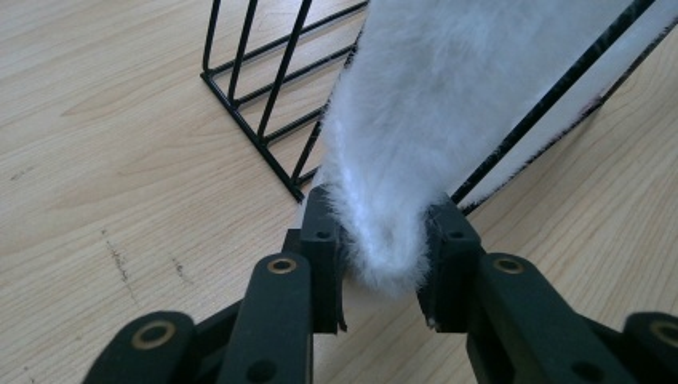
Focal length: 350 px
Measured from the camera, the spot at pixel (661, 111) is 21.6 centimetres away.
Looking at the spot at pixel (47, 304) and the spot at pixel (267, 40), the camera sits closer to the spot at pixel (47, 304).
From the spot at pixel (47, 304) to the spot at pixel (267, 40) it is 18.5 centimetres.
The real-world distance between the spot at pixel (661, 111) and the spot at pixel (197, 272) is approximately 28.6 centimetres.
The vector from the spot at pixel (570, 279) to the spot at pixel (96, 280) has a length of 21.7 centimetres.
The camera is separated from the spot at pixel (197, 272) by 15.6 centimetres.
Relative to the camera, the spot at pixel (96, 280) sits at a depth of 15.2 centimetres.
